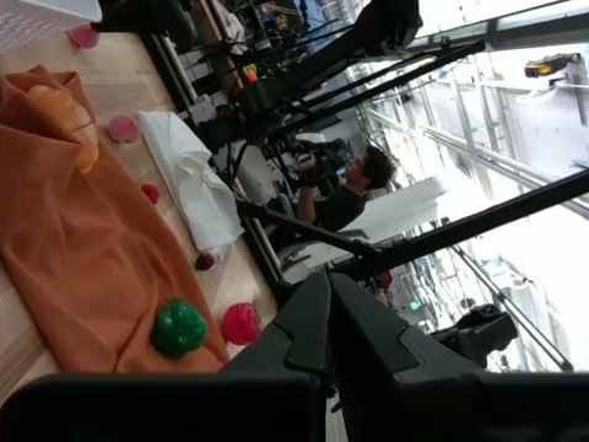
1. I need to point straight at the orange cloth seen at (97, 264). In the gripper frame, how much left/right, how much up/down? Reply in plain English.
The gripper should go 17.1 cm to the left and 8.2 cm down.
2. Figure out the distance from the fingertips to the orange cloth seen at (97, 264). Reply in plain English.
Roughly 26.7 cm.
